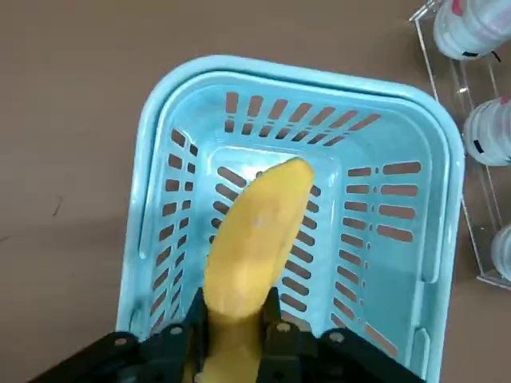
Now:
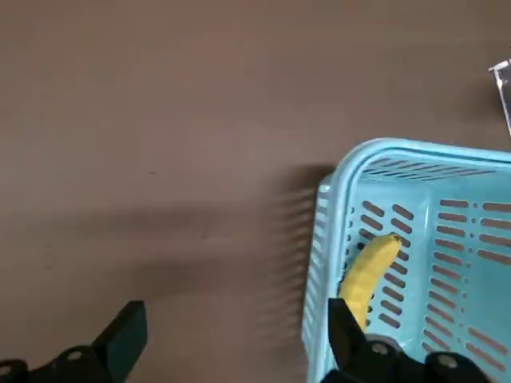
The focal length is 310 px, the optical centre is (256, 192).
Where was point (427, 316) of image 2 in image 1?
[332, 313]
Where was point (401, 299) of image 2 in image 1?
[305, 293]
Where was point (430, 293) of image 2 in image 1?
[336, 284]
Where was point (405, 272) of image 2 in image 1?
[310, 260]
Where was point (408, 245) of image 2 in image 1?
[314, 226]
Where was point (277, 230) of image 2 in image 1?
hidden
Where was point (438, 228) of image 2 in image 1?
[345, 205]
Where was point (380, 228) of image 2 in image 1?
hidden
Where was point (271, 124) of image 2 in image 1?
[141, 74]
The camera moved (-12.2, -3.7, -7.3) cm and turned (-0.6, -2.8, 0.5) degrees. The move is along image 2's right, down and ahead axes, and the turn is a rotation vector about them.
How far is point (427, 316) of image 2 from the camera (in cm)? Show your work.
Same point in image 1: (332, 313)
Lens distortion: small
Without the rotation = (332, 313) rotated by (0.6, 2.8, -0.5) degrees = (349, 310)
Shift in x = 349 − 427 = -78 px
Pixels from centre = 349 − 256 = 93 px
Depth = (focal length × move right − pixels from centre × move ahead) ÷ shift = (310 × (-12.2) − 93 × (-7.3)) ÷ (-78) = (-3782 − (-678.9)) ÷ (-78) = -3103.1 ÷ (-78) = 39.8 cm
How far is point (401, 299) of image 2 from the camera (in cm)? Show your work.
Same point in image 1: (305, 293)
Lens distortion: small
Without the rotation = (305, 293) rotated by (0.6, 2.8, -0.5) degrees = (321, 290)
Shift in x = 321 − 401 = -80 px
Pixels from centre = 321 − 256 = 65 px
Depth = (focal length × move right − pixels from centre × move ahead) ÷ shift = (310 × (-12.2) − 65 × (-7.3)) ÷ (-80) = (-3782 − (-474.5)) ÷ (-80) = -3307.5 ÷ (-80) = 41.3 cm
